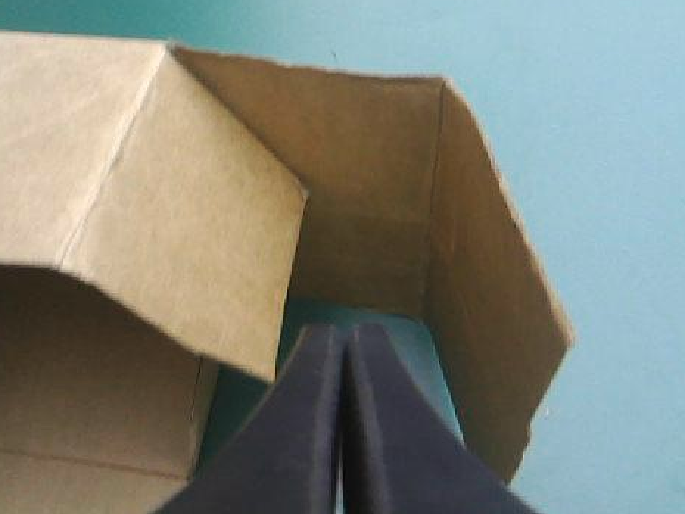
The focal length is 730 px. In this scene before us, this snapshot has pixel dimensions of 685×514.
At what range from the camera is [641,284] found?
1.324 feet

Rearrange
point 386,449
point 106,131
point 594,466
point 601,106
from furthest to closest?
point 601,106
point 594,466
point 106,131
point 386,449

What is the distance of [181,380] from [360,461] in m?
0.315

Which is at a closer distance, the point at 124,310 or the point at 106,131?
the point at 106,131

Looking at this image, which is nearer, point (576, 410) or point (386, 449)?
point (386, 449)

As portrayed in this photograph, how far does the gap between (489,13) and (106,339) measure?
322mm

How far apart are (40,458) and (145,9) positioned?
301mm

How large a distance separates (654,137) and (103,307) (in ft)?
1.111

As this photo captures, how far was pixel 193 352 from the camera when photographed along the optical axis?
39.7cm

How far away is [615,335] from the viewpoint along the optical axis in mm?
393

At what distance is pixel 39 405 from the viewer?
1.275 ft

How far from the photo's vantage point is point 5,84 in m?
0.242

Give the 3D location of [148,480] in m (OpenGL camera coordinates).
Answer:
(-0.096, -0.109, -0.372)

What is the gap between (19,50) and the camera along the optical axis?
0.815ft

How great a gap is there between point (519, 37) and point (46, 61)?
1.078 ft

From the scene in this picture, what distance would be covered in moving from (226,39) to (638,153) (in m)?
0.276

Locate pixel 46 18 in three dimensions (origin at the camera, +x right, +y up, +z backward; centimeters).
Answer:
(-20.9, 16.8, -50.1)

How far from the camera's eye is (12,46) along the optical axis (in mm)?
249

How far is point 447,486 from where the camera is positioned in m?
0.077

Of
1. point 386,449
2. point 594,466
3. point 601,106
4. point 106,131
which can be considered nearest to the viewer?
point 386,449

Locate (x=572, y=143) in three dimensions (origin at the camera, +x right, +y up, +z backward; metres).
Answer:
(0.140, 0.069, -0.441)

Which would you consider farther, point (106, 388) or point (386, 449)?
point (106, 388)

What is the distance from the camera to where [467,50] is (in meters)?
0.474
